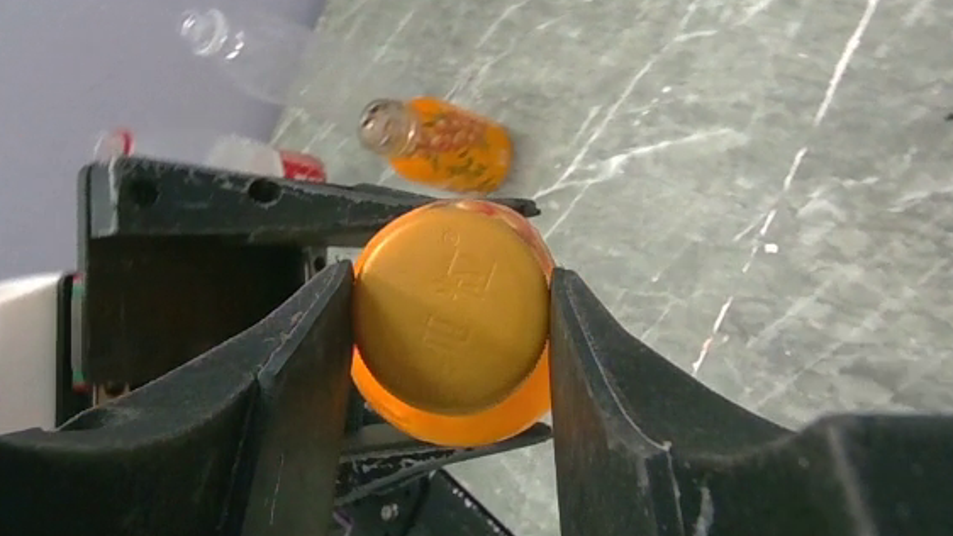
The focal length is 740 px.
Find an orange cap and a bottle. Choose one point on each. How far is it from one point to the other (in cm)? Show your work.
Orange cap: pixel (453, 267), depth ≈ 13.4 cm
Bottle: pixel (443, 145), depth ≈ 51.3 cm
Difference in the image plane ≈ 4.9 cm
Depth difference = 51.3 − 13.4 = 37.9 cm
Distance = √(difference in the image plane² + depth difference²) = √(4.9² + 37.9²) = 38.2 cm
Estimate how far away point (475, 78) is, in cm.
60.9
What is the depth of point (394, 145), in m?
0.50
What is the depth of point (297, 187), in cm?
21.6
